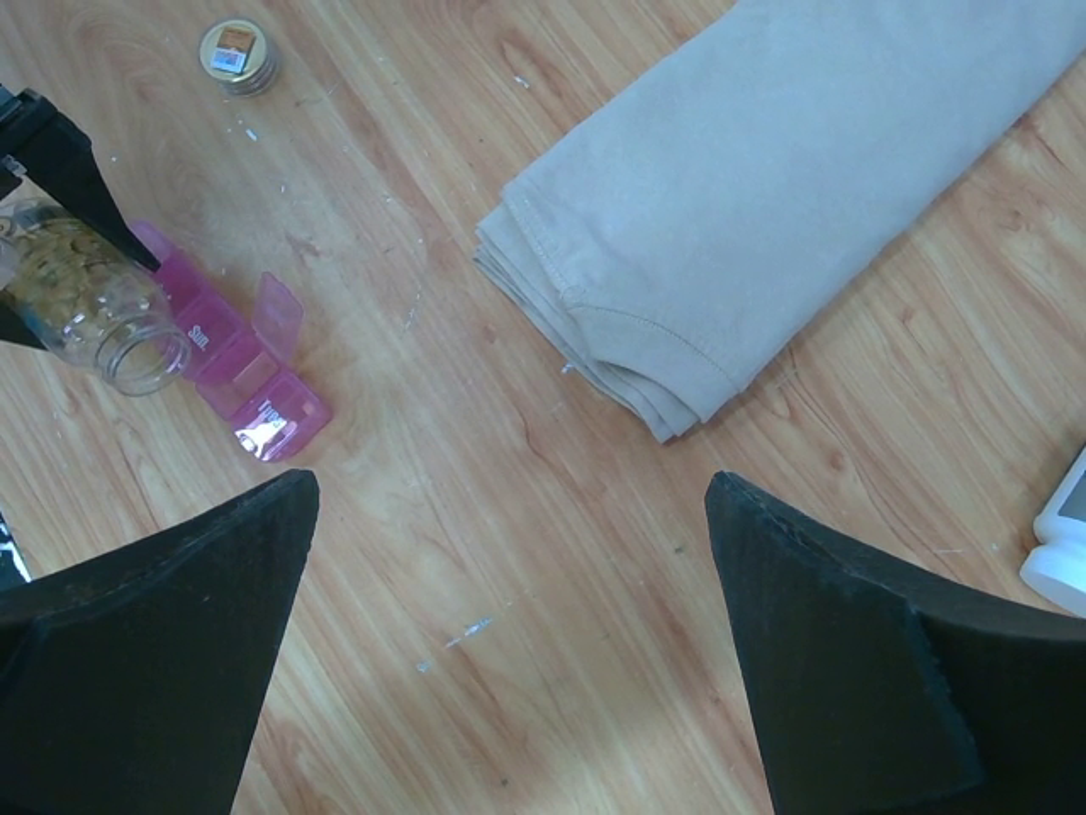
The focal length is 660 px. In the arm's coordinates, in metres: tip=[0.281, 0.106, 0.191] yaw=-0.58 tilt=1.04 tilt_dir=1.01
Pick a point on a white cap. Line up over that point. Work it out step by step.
White cap: pixel (1054, 569)
Spot straight below the gripper: (532, 505)
Error right in the picture ≈ 0.227 m
Error up in the picture ≈ -0.027 m
Picture right, in the arm's axes = (cos(yaw), sin(yaw)) = (cos(-0.58), sin(-0.58)) = (0.836, -0.548)
Picture up, in the arm's axes = (-sin(yaw), cos(yaw)) = (0.548, 0.836)
Move = error right × picture right + error up × picture up = 0.227 × (0.836, -0.548) + (-0.027) × (0.548, 0.836) = (0.175, -0.147) m
Goal = tip + move = (0.281, 0.106) + (0.175, -0.147) = (0.456, -0.041) m
Length of the move = √(0.175² + (-0.147)²) = 0.229 m
Lined up already (within 0.02 m)? 0.229 ≥ 0.02, so no
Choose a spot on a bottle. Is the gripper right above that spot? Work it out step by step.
Bottle: pixel (95, 309)
Spot straight below the gripper: (532, 505)
Error right in the picture ≈ -0.181 m
Error up in the picture ≈ 0.077 m
Picture right, in the arm's axes = (cos(yaw), sin(yaw)) = (cos(-0.58), sin(-0.58)) = (0.836, -0.548)
Picture up, in the arm's axes = (-sin(yaw), cos(yaw)) = (0.548, 0.836)
Move = error right × picture right + error up × picture up = -0.181 × (0.836, -0.548) + 0.077 × (0.548, 0.836) = (-0.109, 0.164) m
Goal = tip + move = (0.281, 0.106) + (-0.109, 0.164) = (0.172, 0.270) m
Length of the move = √((-0.109)² + 0.164²) = 0.197 m
Lined up (within 0.02 m)? 0.197 ≥ 0.02, so no
